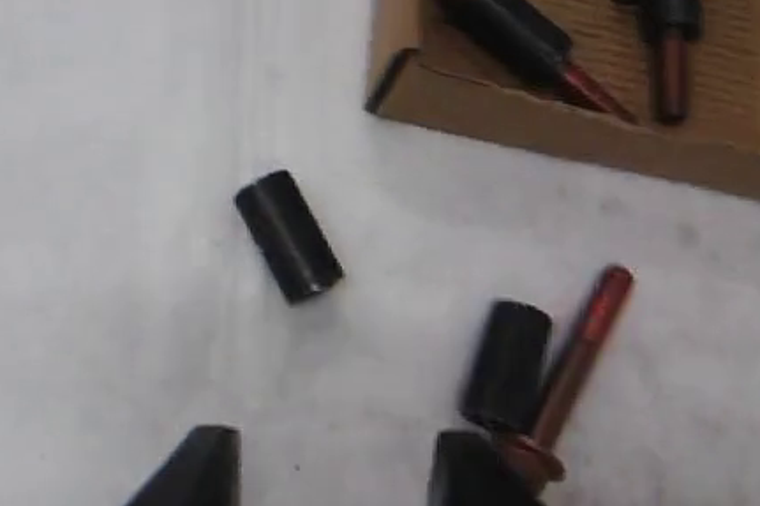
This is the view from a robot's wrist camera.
Query: How long is the loose sleeve @ (288, 237) in reality? (Unit: millimetres)
Result: ~36 millimeters.
Query: Quick check: width of the loose sleeve @ (288, 237)? (Unit: millimetres)
Result: ~18 millimeters.
Query: how far away is the loose sleeve @ (288, 237) from the camera in this shot
(Unit: millimetres)
Result: ~236 millimeters.
